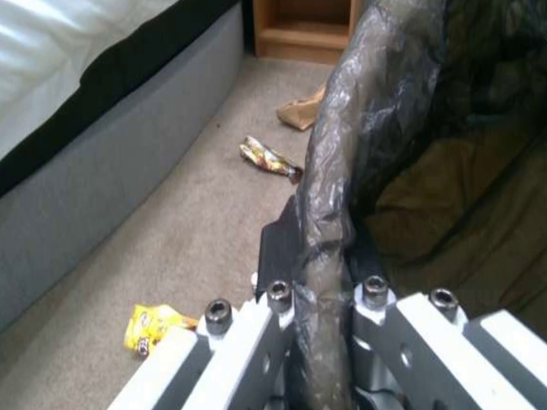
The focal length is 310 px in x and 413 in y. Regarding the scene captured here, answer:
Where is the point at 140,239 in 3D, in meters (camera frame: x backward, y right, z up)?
(-0.672, -0.283, -0.056)

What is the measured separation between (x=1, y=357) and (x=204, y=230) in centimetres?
37.3

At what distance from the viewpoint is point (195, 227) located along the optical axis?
2.275ft

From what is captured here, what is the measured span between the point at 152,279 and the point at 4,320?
242mm

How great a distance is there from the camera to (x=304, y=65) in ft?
3.895

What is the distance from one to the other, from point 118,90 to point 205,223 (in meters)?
0.267

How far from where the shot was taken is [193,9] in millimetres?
801

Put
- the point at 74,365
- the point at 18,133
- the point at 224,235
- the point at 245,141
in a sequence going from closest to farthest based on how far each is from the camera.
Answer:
the point at 18,133 < the point at 74,365 < the point at 224,235 < the point at 245,141

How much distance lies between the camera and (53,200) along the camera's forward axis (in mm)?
556

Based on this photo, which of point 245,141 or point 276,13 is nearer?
point 245,141

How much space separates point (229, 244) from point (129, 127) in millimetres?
278

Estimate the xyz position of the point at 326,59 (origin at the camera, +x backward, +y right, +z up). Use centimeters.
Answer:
(-118.7, 20.2, 41.7)

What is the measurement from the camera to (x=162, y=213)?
0.722 metres

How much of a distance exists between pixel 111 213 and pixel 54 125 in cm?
19.0

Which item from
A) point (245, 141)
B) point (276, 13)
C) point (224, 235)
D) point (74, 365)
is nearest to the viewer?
point (74, 365)

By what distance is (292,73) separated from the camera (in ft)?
3.773

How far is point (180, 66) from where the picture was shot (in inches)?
30.76

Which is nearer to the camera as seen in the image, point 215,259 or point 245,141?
point 215,259

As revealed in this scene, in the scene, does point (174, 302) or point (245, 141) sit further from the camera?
point (245, 141)

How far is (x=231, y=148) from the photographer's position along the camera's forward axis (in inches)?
34.32

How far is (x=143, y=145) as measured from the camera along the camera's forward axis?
707 mm

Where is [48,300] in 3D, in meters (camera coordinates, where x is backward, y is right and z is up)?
(-0.585, -0.418, -0.133)

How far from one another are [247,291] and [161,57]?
17.85 inches
